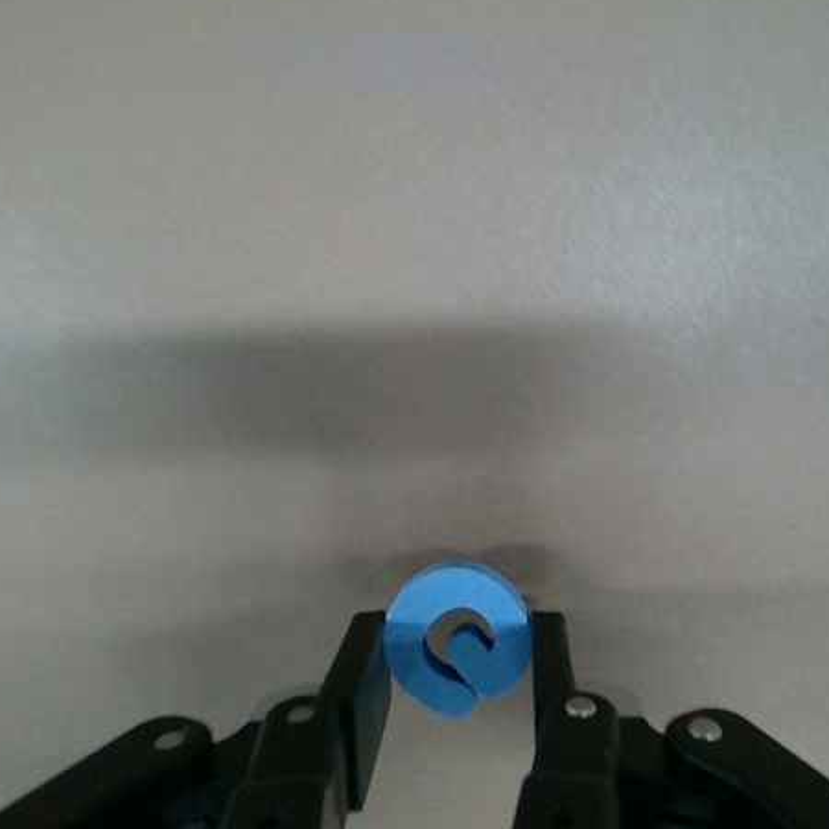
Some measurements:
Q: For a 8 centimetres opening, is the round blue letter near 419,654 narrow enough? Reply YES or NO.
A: YES
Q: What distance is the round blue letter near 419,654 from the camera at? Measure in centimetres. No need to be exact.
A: 15 centimetres
